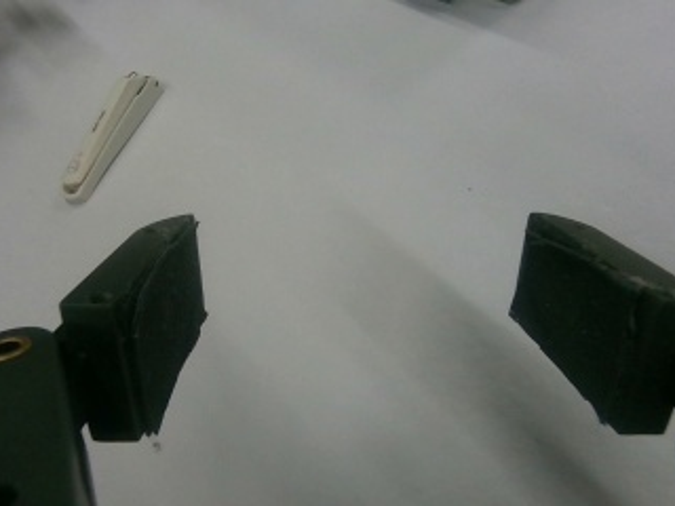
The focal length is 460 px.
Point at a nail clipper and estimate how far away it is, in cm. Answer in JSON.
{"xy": [108, 138], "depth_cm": 21.3}
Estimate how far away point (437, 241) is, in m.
0.146
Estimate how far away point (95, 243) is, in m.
0.194
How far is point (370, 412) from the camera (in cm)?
12.8
